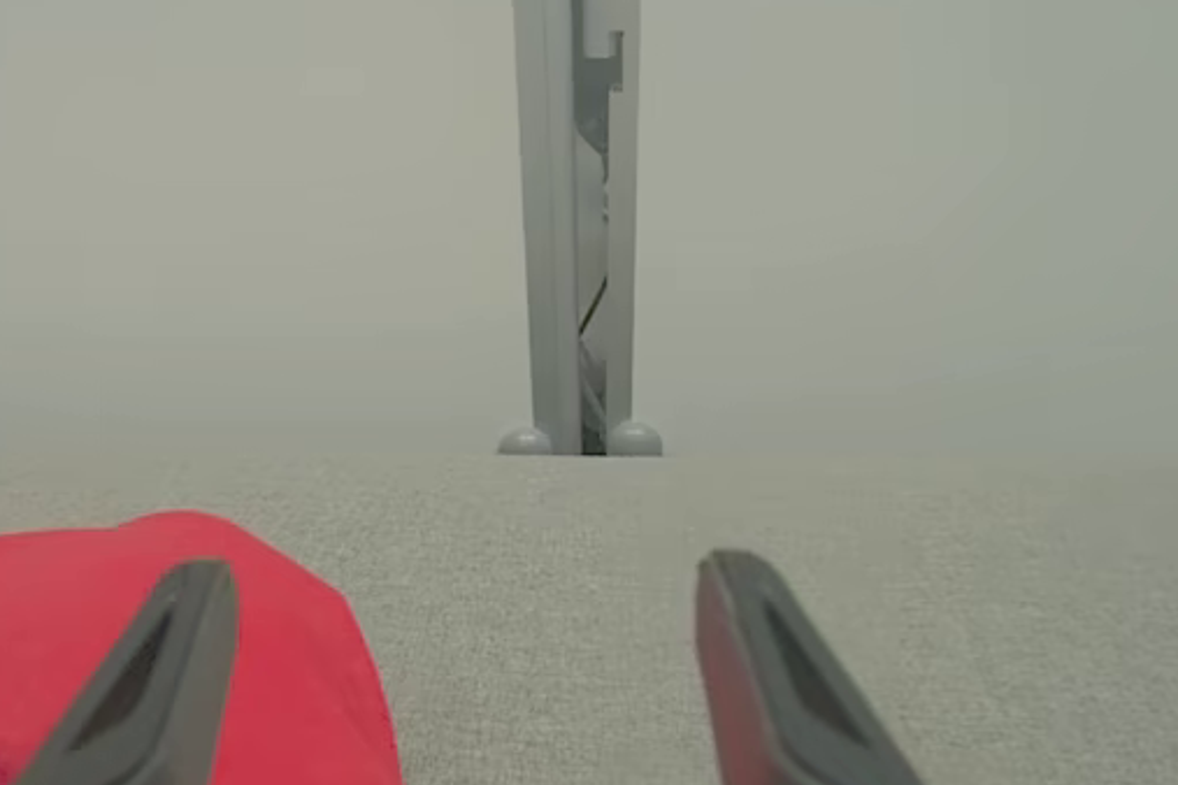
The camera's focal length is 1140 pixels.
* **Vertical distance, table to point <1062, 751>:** 0.0 in.
